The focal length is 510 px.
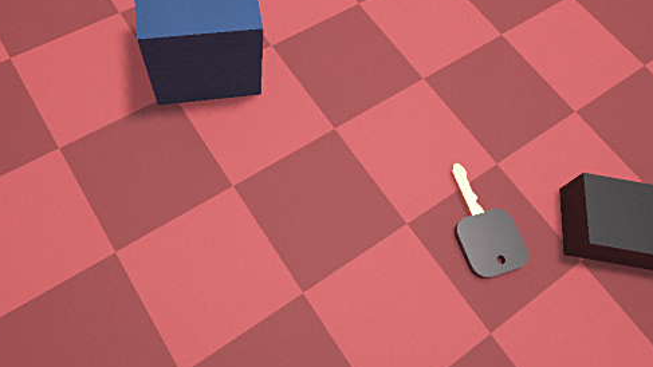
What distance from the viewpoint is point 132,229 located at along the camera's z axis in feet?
0.70

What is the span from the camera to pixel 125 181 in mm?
222

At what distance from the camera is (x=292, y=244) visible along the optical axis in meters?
0.22

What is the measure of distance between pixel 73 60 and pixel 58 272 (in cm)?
10.4

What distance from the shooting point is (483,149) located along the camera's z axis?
253mm

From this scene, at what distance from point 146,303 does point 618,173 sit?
22.8 centimetres

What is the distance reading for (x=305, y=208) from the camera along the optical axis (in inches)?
8.99

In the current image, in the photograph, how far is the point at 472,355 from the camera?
21.4 centimetres

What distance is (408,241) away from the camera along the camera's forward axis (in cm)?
22.9

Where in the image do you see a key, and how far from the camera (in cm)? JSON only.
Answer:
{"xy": [487, 235], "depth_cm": 23.1}

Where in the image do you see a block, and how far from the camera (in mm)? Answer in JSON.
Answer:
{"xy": [646, 227], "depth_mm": 226}

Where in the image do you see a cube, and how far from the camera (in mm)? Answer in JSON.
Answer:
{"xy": [197, 19], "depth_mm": 200}

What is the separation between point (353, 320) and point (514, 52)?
6.64 inches

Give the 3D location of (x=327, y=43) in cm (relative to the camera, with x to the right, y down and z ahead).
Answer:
(0.1, -7.3, 26.5)

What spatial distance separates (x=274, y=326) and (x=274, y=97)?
0.11 m

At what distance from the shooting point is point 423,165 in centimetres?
24.5

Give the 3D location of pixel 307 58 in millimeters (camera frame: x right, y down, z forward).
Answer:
(-10, -64, 259)
